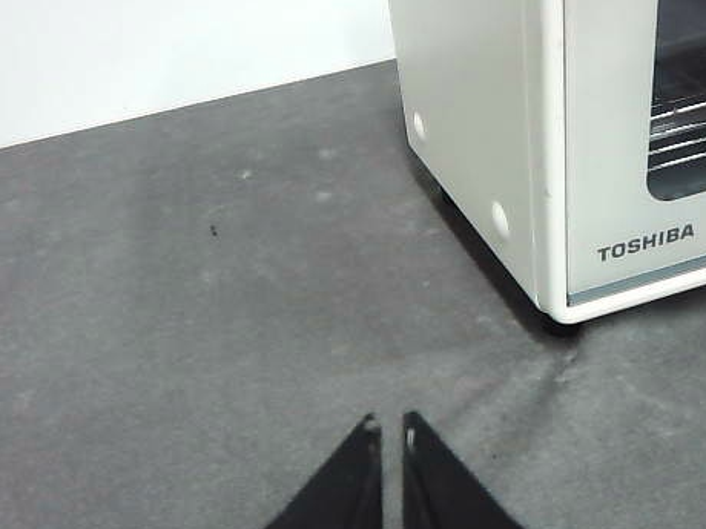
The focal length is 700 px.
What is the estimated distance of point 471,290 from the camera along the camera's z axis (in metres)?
0.362

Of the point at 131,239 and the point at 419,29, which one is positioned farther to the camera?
the point at 131,239

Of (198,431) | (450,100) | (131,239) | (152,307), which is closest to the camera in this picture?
(198,431)

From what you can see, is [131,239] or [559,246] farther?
[131,239]

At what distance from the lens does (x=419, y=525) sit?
0.290ft

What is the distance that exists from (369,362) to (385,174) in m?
0.206

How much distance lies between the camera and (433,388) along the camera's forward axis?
12.03 inches

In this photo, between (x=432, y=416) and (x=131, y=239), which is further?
(x=131, y=239)

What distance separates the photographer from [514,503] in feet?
0.812

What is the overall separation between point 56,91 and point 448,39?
19.33 inches

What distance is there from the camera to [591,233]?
0.264 meters

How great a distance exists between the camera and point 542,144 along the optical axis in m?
0.241

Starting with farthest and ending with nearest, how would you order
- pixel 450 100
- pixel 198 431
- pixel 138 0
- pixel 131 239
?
1. pixel 138 0
2. pixel 131 239
3. pixel 450 100
4. pixel 198 431

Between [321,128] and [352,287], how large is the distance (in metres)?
0.252

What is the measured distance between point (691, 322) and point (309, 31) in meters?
0.503

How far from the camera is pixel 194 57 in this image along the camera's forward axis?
686 mm

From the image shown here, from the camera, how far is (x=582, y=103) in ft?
0.764

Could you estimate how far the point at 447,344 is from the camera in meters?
0.328

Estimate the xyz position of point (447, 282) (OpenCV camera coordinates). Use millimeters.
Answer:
(51, 10, 372)

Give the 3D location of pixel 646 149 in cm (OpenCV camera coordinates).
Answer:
(10.7, -4.2, 24.8)

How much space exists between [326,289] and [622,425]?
6.97 inches

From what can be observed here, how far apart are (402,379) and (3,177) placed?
1.545 ft

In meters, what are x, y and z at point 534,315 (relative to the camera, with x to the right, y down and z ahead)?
(0.089, 0.025, 0.335)
